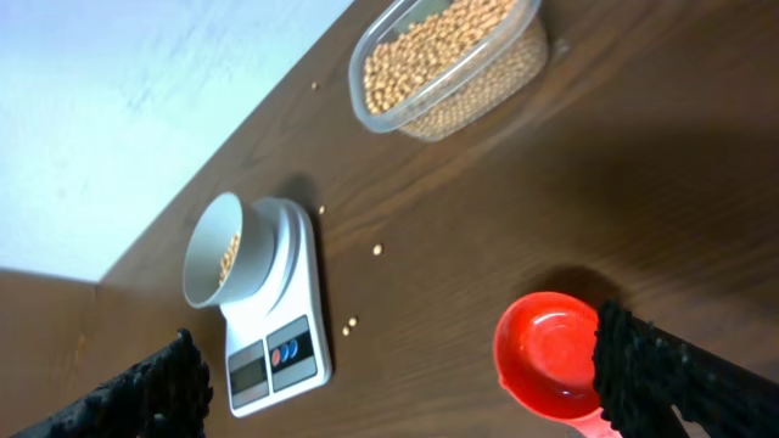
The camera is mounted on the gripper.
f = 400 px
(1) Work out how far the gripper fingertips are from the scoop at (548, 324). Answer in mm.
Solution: About 163 mm straight-line.
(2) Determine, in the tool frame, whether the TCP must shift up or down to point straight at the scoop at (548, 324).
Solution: In the end effector's frame, the vertical direction toward the scoop at (548, 324) is down.
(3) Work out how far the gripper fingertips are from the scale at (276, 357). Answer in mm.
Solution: About 324 mm straight-line.
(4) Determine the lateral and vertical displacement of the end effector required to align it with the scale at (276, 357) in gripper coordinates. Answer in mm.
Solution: It's 108 mm left and 212 mm down in the gripper's frame.
